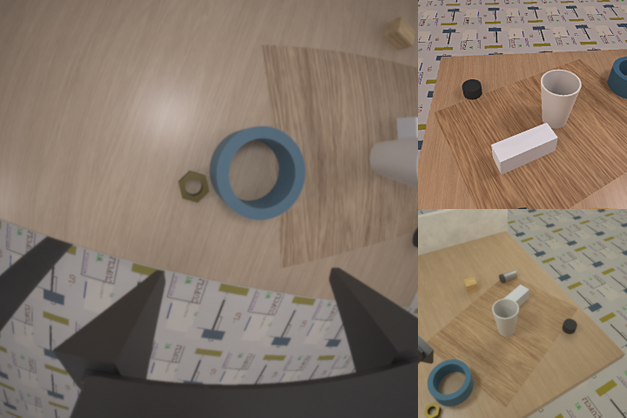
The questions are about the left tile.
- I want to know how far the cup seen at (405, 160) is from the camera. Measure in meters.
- It's 0.266 m away.
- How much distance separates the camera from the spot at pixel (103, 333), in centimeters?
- Approximately 8.0 cm.
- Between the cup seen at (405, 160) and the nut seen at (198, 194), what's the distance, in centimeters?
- Approximately 26.5 cm.
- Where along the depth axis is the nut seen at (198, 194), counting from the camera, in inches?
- Roughly 12.1 in.
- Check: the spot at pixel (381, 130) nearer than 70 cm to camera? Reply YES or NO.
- YES
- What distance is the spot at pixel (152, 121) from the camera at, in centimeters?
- Roughly 29.5 cm from the viewpoint.
